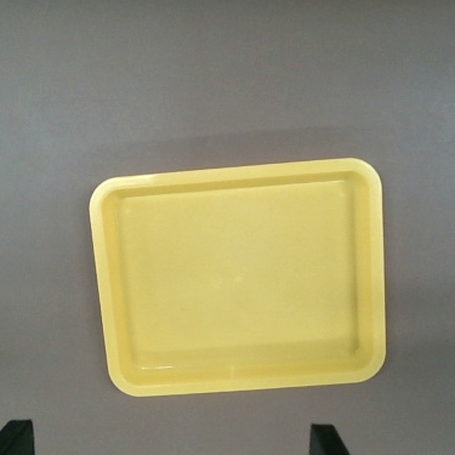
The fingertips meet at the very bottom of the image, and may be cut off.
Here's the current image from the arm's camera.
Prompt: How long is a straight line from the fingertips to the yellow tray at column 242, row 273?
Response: 41.2 centimeters.

